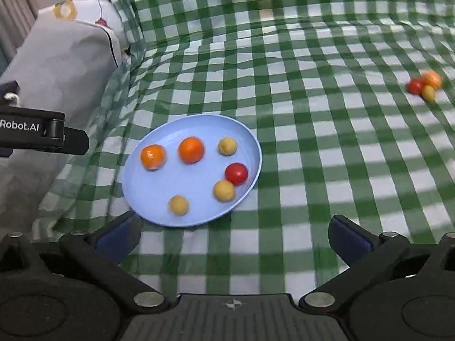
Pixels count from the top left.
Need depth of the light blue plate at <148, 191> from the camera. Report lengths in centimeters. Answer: 38.9 cm.
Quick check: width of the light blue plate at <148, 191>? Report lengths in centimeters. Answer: 19.6 cm.
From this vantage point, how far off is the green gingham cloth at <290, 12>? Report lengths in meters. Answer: 0.654 m.
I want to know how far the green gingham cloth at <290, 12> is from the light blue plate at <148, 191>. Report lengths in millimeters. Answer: 539 mm.
